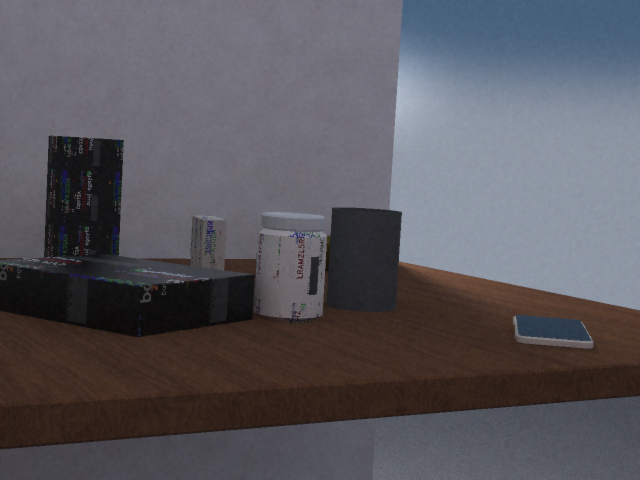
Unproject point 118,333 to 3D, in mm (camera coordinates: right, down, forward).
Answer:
(-178, 83, 951)

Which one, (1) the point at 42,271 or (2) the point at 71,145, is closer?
(1) the point at 42,271

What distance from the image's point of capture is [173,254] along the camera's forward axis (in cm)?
165.0

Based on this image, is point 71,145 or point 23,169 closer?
point 71,145

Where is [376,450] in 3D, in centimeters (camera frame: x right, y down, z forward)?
(19.1, 71.2, 364.2)

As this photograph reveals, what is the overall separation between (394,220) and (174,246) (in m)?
0.558

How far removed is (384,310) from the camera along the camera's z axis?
1187 mm

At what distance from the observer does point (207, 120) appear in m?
1.657

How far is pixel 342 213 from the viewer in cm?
118.1

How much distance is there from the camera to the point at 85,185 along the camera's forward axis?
52.53 inches

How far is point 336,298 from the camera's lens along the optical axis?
1.189 metres

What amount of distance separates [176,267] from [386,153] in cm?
79.7

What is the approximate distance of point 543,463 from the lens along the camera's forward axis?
3.603 m

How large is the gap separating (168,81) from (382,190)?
1.387 feet

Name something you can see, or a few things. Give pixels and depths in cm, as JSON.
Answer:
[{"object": "mug", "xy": [363, 259], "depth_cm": 117.4}, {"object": "jar", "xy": [290, 267], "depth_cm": 105.6}]

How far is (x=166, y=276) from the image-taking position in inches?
39.79

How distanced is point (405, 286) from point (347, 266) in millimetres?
273

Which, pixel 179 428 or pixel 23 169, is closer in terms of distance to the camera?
pixel 179 428
